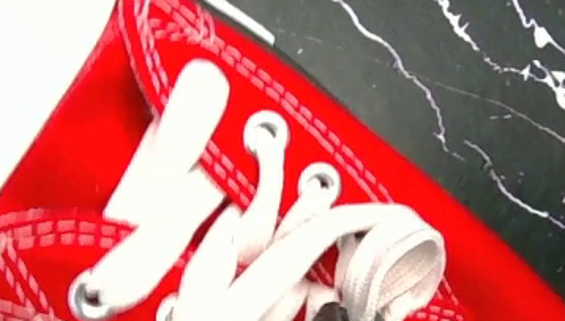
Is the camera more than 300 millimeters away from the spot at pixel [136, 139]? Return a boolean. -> False
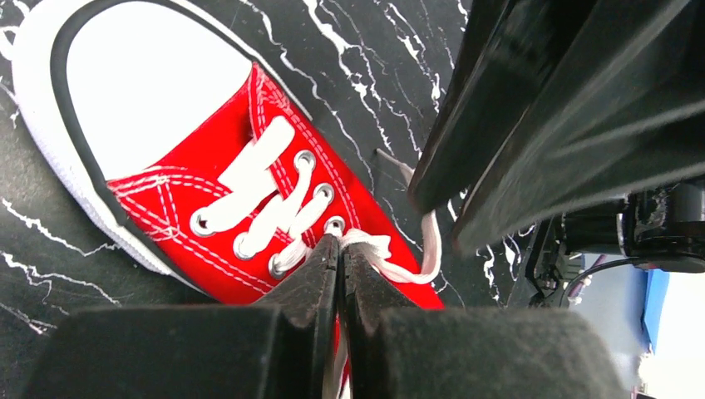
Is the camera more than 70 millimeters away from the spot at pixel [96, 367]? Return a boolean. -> False
